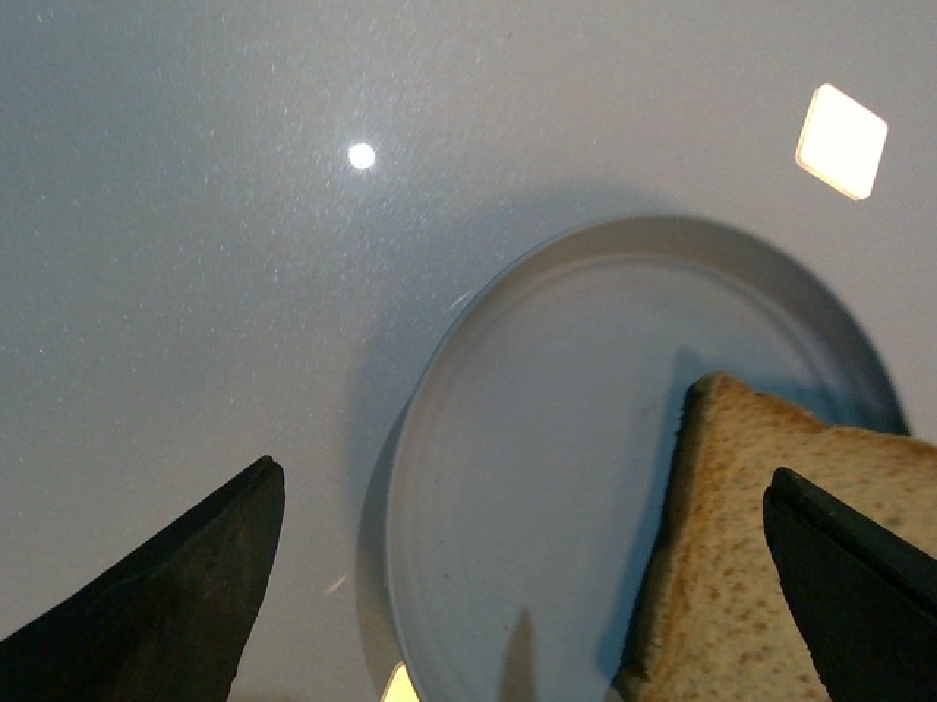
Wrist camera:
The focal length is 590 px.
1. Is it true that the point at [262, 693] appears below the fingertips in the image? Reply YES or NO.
YES.
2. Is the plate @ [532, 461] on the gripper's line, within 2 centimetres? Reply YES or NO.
NO
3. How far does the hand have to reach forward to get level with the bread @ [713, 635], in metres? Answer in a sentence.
The forward offset of the bread @ [713, 635] from the gripper's fingertips along the approach axis is 0.034 metres.
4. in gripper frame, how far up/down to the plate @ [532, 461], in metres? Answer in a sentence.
The up/down offset of the plate @ [532, 461] from the tool axis, in the tool frame, is 0.055 metres down.
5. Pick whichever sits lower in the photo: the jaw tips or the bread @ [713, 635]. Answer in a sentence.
The bread @ [713, 635] is lower in the photo.
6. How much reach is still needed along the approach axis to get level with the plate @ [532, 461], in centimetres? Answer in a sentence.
Along the tool axis, the plate @ [532, 461] sits beyond the tool tip by 7.1 centimetres.
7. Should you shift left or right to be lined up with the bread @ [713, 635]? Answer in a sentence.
The side of the gripper that the bread @ [713, 635] is on is the right.
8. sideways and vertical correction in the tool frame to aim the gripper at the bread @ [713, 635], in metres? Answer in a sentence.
The sideways and vertical offset from the gripper's axis to the bread @ [713, 635] is 0.067 metres right and 0.093 metres down.
